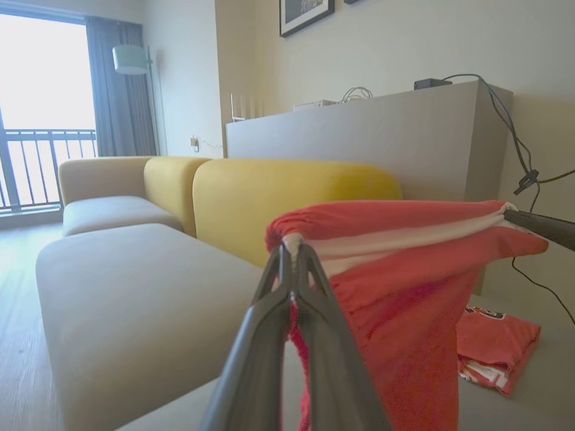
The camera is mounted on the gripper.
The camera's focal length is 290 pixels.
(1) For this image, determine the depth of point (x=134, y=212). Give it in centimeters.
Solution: 179.2 cm
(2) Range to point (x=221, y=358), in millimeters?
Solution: 615 mm
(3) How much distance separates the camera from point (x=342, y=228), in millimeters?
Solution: 123 mm
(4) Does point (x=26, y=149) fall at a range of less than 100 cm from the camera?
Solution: nope
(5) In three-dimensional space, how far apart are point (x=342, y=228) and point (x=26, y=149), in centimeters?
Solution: 413.0 cm
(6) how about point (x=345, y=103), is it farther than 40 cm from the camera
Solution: yep
